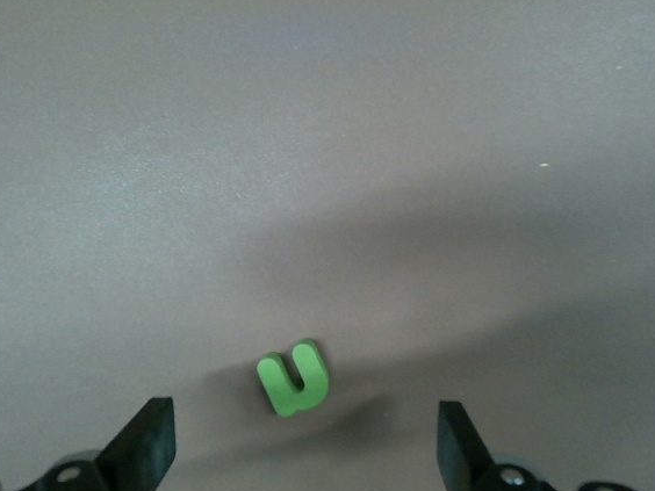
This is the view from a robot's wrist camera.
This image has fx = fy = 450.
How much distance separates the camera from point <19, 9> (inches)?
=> 6.8in
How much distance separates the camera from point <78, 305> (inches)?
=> 7.1in
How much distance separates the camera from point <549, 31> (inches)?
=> 6.4in
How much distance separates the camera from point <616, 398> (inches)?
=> 6.9in
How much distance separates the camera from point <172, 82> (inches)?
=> 6.8in
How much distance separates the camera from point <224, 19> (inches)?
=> 6.7in
